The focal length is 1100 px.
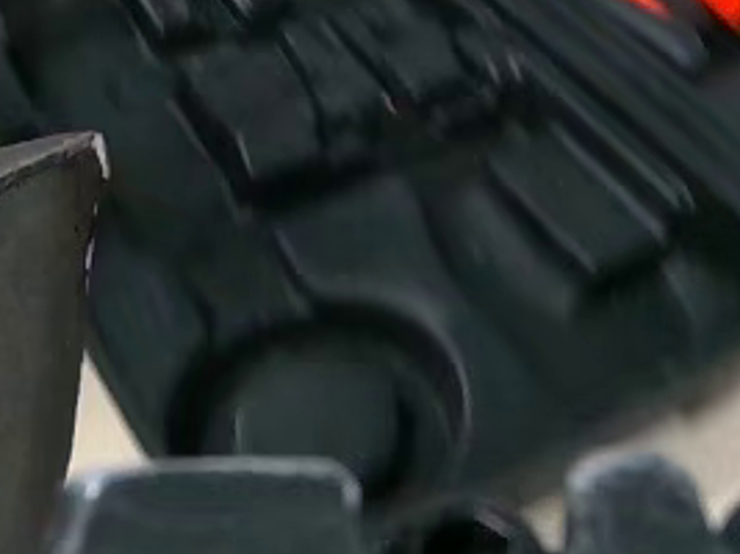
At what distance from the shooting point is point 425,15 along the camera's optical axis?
307mm

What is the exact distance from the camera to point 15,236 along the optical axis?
0.255 feet

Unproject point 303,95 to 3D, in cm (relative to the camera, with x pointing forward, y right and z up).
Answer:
(28.6, -1.7, 4.8)

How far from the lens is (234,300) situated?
9.53 inches

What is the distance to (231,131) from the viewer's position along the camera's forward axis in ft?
0.910

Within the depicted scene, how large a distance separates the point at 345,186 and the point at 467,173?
3.0 cm

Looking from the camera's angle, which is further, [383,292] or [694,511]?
[383,292]

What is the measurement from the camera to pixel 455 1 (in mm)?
308

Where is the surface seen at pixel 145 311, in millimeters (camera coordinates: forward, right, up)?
(239, -48, -7)

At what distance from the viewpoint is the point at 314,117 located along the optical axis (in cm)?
27.9

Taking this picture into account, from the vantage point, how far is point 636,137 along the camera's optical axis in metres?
0.265

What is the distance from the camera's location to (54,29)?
31.3 centimetres

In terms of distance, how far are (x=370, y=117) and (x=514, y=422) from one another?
9.5 centimetres

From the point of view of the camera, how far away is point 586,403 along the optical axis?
0.222 metres

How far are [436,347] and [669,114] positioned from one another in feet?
0.285

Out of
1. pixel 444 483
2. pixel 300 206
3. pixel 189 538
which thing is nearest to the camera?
pixel 189 538

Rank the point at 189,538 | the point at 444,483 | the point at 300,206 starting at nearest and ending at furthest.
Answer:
the point at 189,538, the point at 444,483, the point at 300,206

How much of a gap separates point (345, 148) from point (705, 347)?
0.096 metres

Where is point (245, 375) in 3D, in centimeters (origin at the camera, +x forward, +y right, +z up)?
(22.9, -2.5, -2.0)

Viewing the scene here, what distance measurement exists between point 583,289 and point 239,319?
0.075m

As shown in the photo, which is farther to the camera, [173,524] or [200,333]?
[200,333]

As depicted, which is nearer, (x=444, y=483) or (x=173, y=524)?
(x=173, y=524)

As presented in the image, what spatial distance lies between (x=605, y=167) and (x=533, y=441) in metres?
0.081
